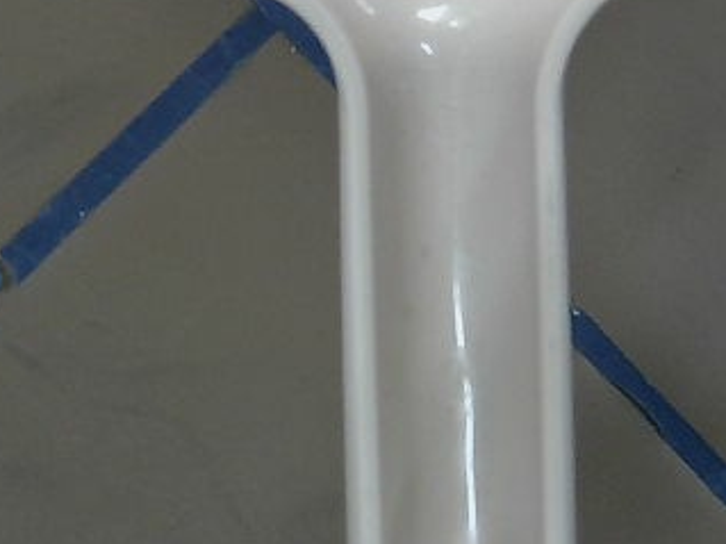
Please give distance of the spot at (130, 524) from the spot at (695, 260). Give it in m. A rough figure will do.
I'd say 0.19 m.
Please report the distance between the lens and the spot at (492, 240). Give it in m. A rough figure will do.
0.14 m, roughly.
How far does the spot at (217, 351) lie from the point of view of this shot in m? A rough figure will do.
It's roughly 0.30 m from the lens.
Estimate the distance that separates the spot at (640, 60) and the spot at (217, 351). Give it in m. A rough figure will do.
I'd say 0.16 m.
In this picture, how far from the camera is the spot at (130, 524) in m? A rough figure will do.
I'd say 0.29 m.
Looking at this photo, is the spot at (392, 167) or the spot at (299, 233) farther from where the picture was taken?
The spot at (299, 233) lies farther out.
